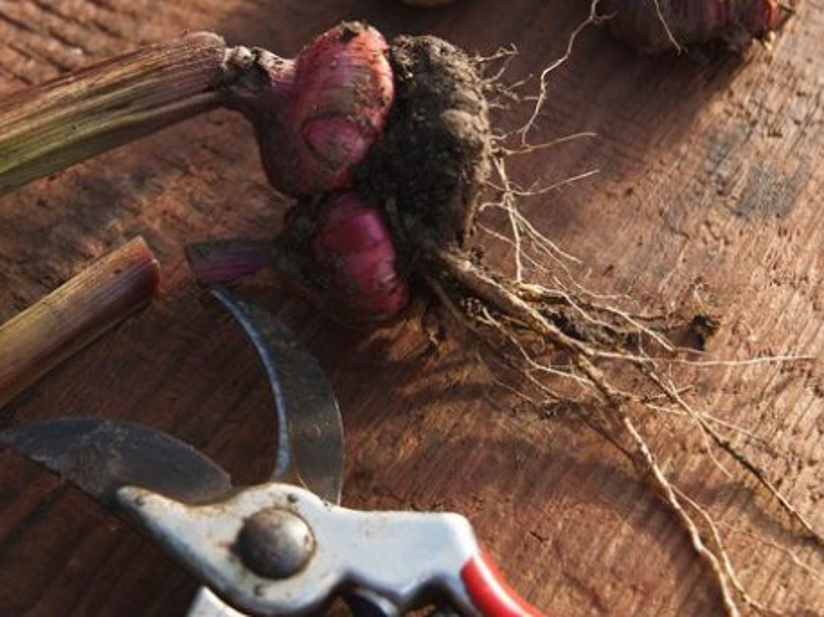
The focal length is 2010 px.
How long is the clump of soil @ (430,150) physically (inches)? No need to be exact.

About 2 inches

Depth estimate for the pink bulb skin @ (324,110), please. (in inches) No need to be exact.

About 15 inches

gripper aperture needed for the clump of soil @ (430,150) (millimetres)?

About 22 millimetres

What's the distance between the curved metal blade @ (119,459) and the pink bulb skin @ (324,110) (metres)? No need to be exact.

About 0.08 metres

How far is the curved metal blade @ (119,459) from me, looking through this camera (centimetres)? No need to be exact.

About 36 centimetres

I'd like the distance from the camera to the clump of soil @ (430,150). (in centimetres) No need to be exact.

About 38 centimetres

